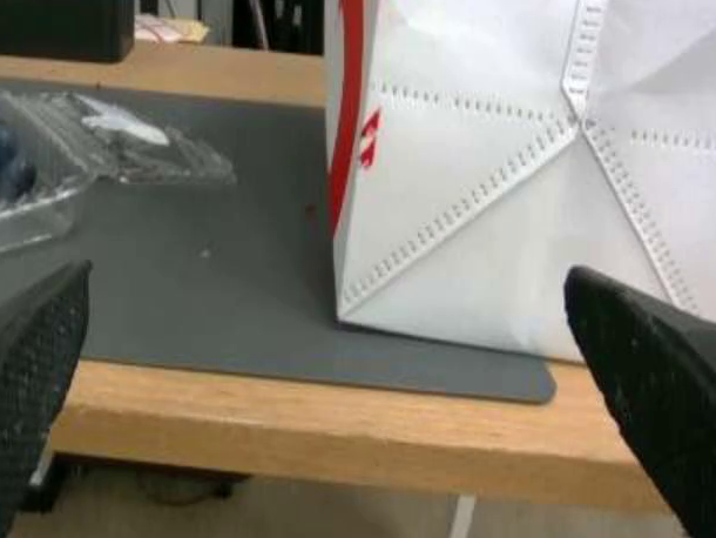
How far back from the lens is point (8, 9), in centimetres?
Approx. 63.9 cm.

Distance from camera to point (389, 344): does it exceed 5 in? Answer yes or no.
Yes.

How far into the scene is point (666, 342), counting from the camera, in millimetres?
Approx. 99 mm.

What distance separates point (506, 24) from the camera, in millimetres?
Approx. 251 mm.

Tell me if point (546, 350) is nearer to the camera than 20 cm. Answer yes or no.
No.

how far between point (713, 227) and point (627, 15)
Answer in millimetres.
Approx. 84 mm.

